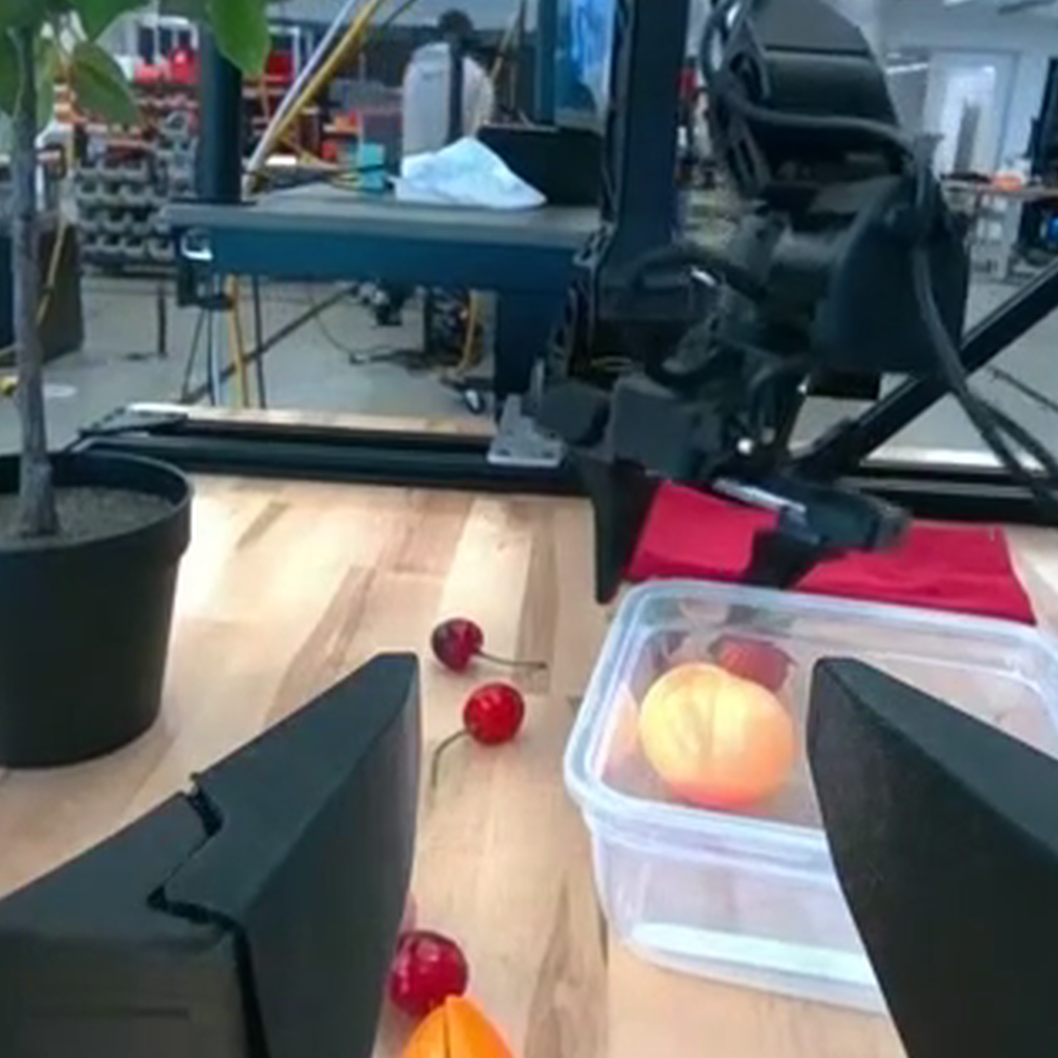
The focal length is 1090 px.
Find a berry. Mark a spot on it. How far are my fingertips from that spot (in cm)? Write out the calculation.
Where the fingertips would meet: pixel (621, 700), depth ≈ 11.0 cm
Berry: pixel (424, 958), depth ≈ 31.2 cm
Forward = object depth - fingertip depth = 31.2 - 11.0 = 20.2 cm
Right of the fingertips ≈ -3.8 cm
Down from the fingertips ≈ 11.0 cm
Straight-line distance = √(forward² + right² + down²) = √(20.2² + (-3.8)² + 11.0²) = 23.3 cm
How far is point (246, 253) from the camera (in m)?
1.075
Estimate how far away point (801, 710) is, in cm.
43.5
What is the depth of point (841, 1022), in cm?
32.4
